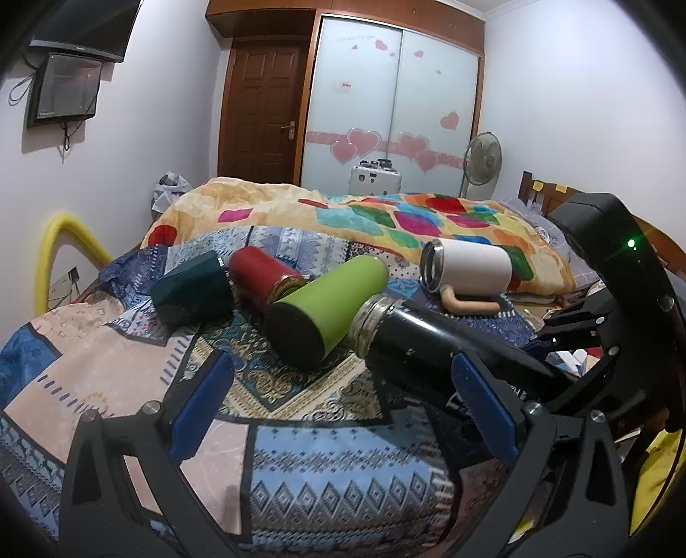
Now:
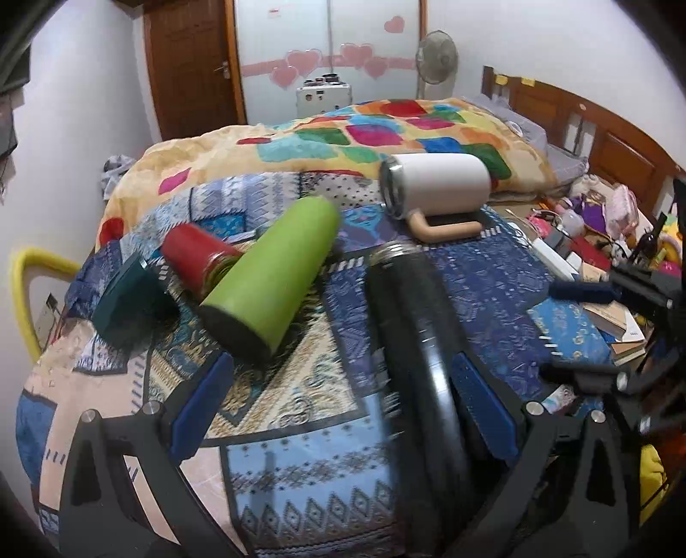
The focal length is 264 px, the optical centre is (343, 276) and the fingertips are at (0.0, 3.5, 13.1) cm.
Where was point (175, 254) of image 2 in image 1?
[241, 268]
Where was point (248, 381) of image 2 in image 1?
[290, 380]
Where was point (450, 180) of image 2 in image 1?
[479, 264]
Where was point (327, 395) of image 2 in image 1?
[359, 403]
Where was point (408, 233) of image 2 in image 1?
[439, 304]
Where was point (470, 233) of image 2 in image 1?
[490, 311]
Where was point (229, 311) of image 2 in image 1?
[303, 313]
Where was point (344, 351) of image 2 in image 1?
[377, 375]
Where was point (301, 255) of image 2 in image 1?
[354, 295]
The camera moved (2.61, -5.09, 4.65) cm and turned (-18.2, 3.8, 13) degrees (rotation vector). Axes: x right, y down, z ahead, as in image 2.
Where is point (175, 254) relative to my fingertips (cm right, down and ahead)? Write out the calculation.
Same point in image 1: (241, 268)
Lens distortion: too large to triangulate
Estimated depth ≈ 22.6 cm
Right of the camera ≈ -16.8 cm
Down from the camera ≈ -2.2 cm
From the fingertips = (right, down, depth) - fingertips = (-16.8, -2.2, 22.6) - (0.0, 3.5, 13.1) = (-16.8, -5.7, 9.5) cm
Is that point where the fingertips would close? no
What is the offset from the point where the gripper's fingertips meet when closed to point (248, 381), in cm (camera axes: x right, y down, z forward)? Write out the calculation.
Same point in image 1: (290, 380)
Lens distortion: large, but it has little effect on this depth
Without the rotation = (290, 380) rotated by (18.2, -3.8, -13) degrees = (290, 303)
Parallax in y = 303 - 381 = -78 px
Pixels from centre = 303 - 276 = 27 px
Depth = (focal length * move down - pixels from centre * move ahead) / parallax = (264 * (-5.09) - 27 * 4.65) / (-78) = (-1343.76 - 125.55) / (-78) = -1469.31 / (-78) = 18.8 cm
Right of the camera ≈ -7.5 cm
Down from the camera ≈ 8.3 cm
From the fingertips = (right, down, depth) - fingertips = (-7.5, 8.3, 18.8) - (0.0, 3.5, 13.1) = (-7.5, 4.8, 5.7) cm
Is that point where the fingertips would close? no
